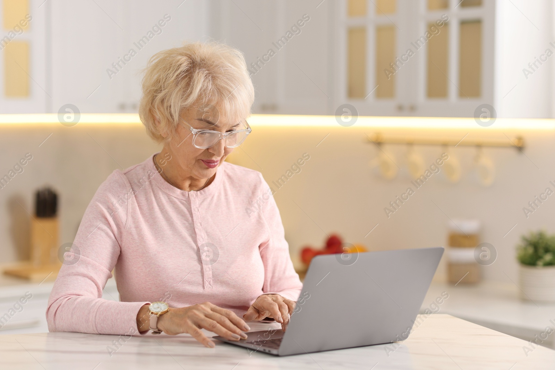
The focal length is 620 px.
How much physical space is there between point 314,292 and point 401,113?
154cm

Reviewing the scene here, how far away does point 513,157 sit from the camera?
2.46 m

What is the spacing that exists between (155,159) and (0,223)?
1.81m

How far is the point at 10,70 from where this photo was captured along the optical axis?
2.59m

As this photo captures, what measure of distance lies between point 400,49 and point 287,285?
1.24 meters

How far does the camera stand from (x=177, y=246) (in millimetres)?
1445

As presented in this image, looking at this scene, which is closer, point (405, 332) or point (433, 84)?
point (405, 332)

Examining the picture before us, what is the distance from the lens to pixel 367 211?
300cm

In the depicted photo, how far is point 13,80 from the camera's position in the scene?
261 cm

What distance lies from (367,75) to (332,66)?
188mm

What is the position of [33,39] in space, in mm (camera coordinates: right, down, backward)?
(-1040, -622, -2648)

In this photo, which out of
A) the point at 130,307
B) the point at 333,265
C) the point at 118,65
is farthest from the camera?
the point at 118,65

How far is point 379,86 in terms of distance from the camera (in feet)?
8.24

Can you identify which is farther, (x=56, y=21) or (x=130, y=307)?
(x=56, y=21)

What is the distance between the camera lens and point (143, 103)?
1542mm

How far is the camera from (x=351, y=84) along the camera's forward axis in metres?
2.62

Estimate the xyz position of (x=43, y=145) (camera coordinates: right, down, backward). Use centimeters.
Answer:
(-119, -20, -315)

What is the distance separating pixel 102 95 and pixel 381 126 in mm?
1295

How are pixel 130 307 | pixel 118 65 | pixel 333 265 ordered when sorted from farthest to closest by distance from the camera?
pixel 118 65, pixel 130 307, pixel 333 265

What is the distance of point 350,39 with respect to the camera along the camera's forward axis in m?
2.62

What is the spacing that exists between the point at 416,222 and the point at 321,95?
72 centimetres

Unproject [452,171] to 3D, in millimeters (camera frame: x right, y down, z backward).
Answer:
(747, -59, -2650)
